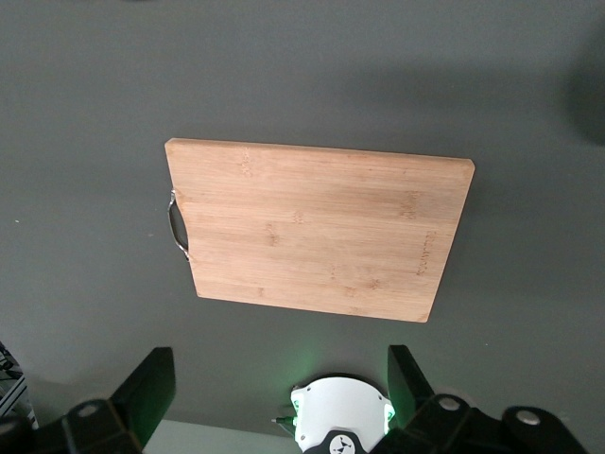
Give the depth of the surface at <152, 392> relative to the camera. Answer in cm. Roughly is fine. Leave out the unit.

13

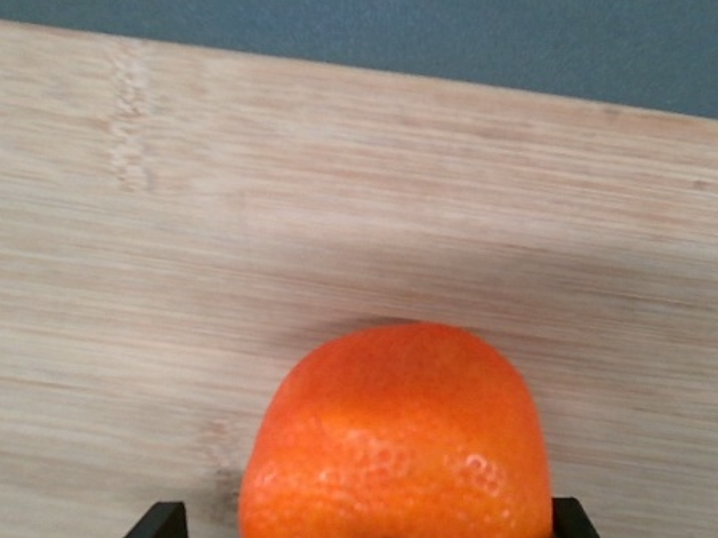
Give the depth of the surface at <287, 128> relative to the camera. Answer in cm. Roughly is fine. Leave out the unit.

15

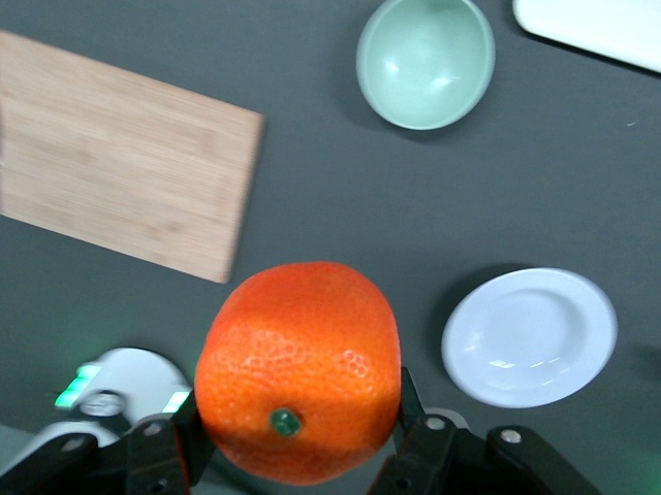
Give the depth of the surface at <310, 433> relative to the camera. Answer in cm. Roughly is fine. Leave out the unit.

11

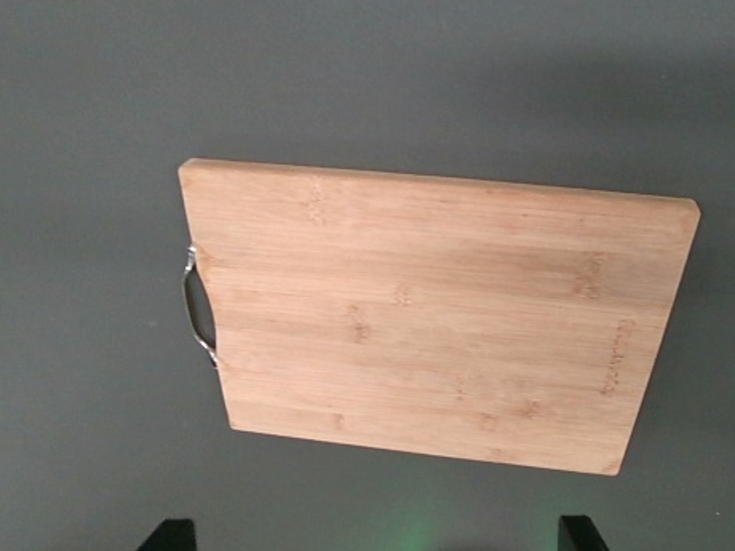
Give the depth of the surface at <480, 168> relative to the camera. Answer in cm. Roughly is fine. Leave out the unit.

39

